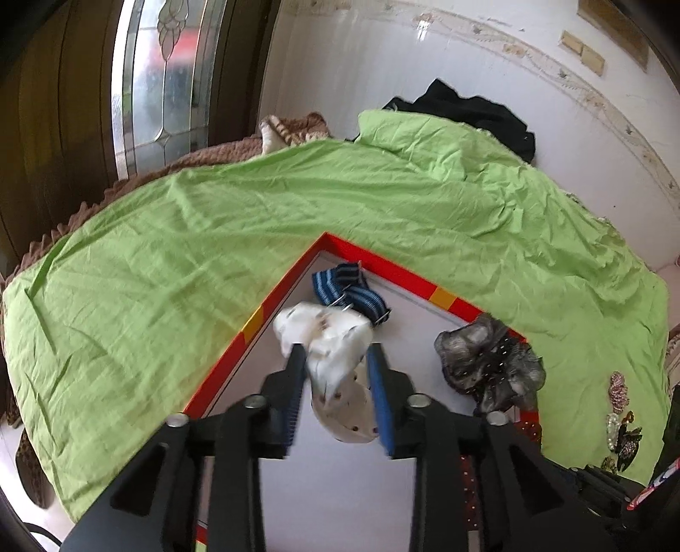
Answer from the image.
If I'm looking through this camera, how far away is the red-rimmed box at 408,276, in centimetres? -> 25.7 centimetres
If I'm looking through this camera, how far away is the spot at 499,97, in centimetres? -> 52.6 centimetres
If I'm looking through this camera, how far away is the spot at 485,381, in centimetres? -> 18.0 centimetres
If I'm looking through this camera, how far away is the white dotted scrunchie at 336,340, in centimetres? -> 10.3 centimetres
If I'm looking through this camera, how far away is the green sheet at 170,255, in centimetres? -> 21.2 centimetres
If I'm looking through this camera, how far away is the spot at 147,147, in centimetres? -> 55.1 centimetres
